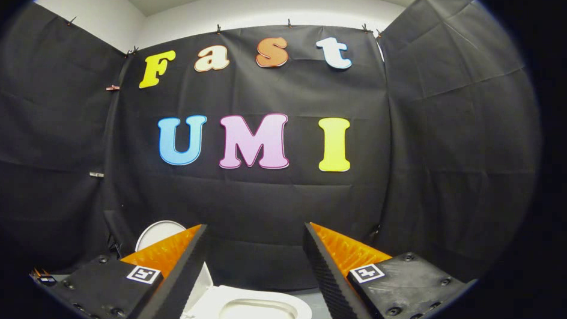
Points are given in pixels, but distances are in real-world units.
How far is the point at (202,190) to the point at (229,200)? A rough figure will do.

Approx. 17 centimetres

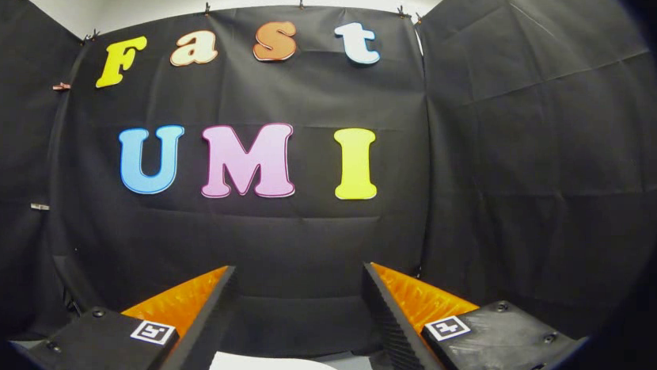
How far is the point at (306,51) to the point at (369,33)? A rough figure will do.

Approx. 33 centimetres

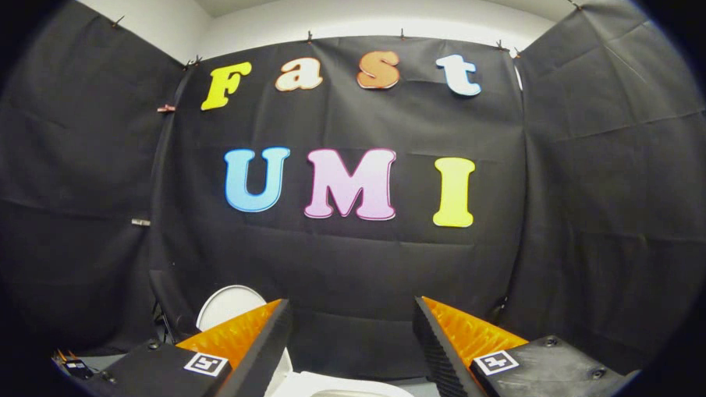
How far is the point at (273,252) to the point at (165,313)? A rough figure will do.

Approx. 97 centimetres

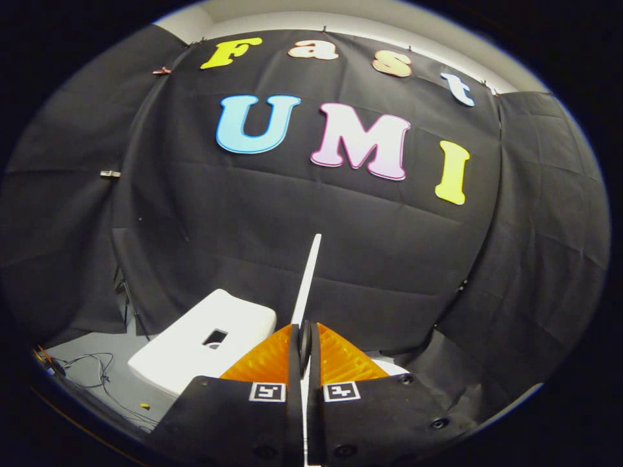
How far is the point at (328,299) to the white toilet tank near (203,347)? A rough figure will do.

Approx. 59 centimetres

